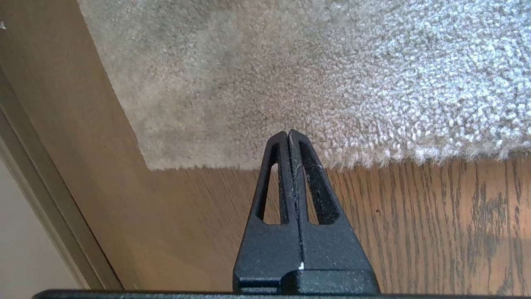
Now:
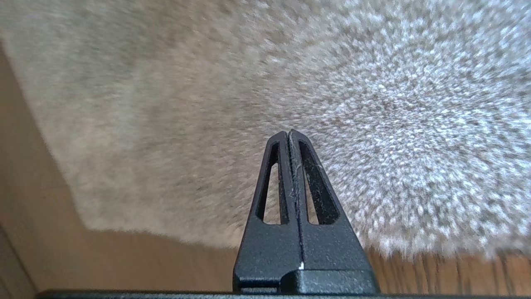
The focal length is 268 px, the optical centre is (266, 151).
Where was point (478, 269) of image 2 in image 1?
[493, 171]
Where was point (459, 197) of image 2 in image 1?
[483, 109]
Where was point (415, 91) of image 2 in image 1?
[454, 27]
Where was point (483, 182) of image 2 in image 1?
[504, 95]
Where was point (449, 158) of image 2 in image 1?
[477, 78]
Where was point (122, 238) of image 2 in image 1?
[180, 176]
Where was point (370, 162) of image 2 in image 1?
[412, 89]
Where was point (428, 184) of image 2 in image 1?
[459, 100]
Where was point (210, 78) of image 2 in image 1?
[281, 24]
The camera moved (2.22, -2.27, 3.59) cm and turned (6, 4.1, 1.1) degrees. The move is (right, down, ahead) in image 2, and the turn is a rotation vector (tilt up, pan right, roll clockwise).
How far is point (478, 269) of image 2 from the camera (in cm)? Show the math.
Same point in image 1: (493, 171)
Lens distortion: small
Without the rotation = (493, 171) rotated by (-6, -4.1, -1.1) degrees = (465, 194)
Parallax in y = 194 − 269 = -75 px
Pixels from centre = 194 − 151 = 43 px
Depth = (focal length × move down − pixels from centre × move ahead) / parallax = (268 × (-2.27) − 43 × 3.59) / (-75) = (-608.36 − 154.37) / (-75) = -762.73 / (-75) = 10.2 cm
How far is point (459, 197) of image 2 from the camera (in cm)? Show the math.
Same point in image 1: (483, 109)
Lens distortion: small
Without the rotation = (483, 109) rotated by (-6, -4.1, -1.1) degrees = (450, 135)
Parallax in y = 135 − 197 = -62 px
Pixels from centre = 135 − 151 = -16 px
Depth = (focal length × move down − pixels from centre × move ahead) / parallax = (268 × (-2.27) − (-16) × 3.59) / (-62) = (-608.36 − (-57.44)) / (-62) = -550.92 / (-62) = 8.9 cm
